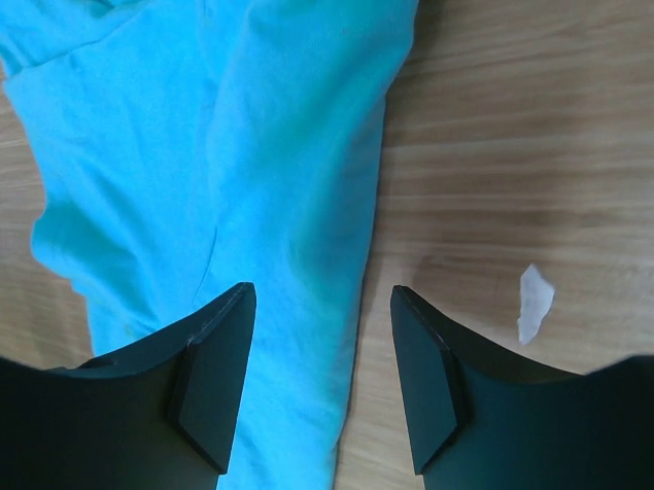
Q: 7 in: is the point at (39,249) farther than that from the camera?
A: yes
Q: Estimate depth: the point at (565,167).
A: ~4.6 in
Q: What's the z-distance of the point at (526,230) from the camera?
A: ~5.1 in
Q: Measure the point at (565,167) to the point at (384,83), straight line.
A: ~2.4 in
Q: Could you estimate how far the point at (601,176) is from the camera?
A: ~4.5 in
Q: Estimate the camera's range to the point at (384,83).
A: ~4.9 in
